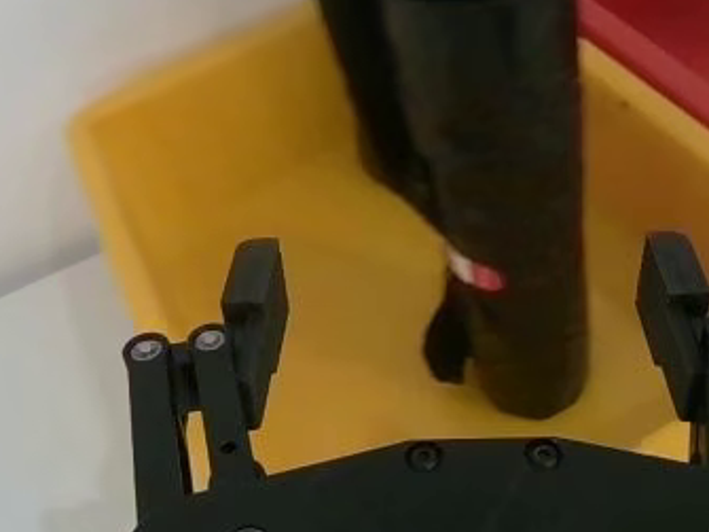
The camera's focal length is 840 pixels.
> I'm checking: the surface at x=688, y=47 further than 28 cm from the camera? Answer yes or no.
yes
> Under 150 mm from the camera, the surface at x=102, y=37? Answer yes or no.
no
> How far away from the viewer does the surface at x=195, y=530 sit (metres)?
About 0.113 m.
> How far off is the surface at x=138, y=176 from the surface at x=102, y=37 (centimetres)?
About 5.8 cm.
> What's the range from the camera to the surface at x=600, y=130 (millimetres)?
The surface at x=600, y=130 sits about 289 mm away.
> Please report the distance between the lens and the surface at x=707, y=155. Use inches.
The surface at x=707, y=155 sits about 9.4 in away.
